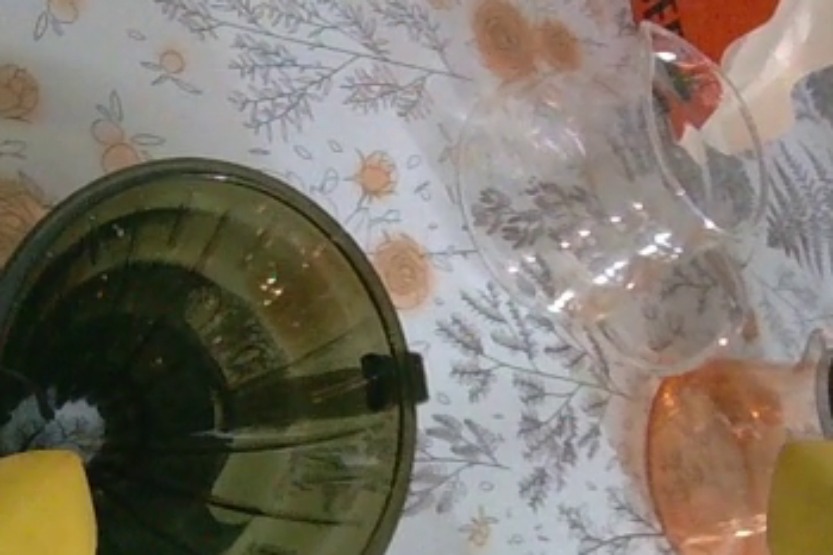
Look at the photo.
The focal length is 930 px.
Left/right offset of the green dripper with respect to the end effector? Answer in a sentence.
Measured left/right from the fingertips, the green dripper sits 0.067 metres left.
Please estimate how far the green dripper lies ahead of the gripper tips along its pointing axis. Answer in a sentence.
Projected onto the approach axis, the distance from the fingertips to the green dripper comes to 0.129 metres.
